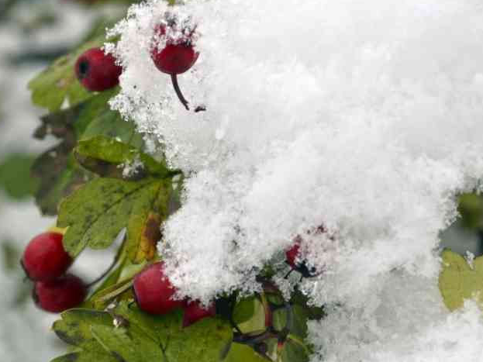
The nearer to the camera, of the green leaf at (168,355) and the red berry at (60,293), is the green leaf.
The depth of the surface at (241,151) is 228 millimeters.
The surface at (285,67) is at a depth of 223 millimeters.
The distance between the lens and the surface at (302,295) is 227 millimeters.
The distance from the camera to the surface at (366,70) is 218 millimeters.
